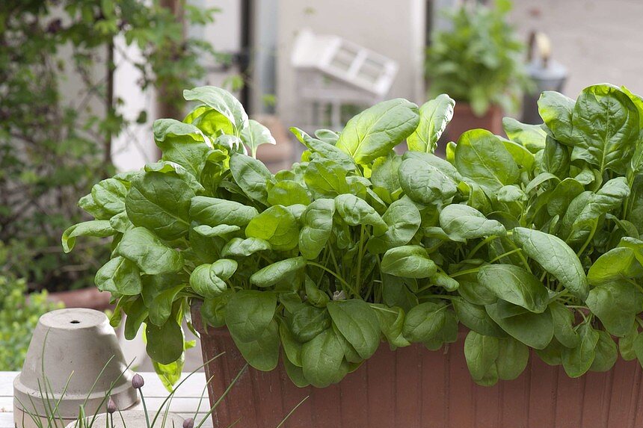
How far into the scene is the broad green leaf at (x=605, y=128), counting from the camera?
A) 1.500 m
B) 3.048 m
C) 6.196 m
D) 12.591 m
A
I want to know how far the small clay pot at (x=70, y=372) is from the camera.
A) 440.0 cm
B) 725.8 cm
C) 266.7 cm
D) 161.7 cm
D
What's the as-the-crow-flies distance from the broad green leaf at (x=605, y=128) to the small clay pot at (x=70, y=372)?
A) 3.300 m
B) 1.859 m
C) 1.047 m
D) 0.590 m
D
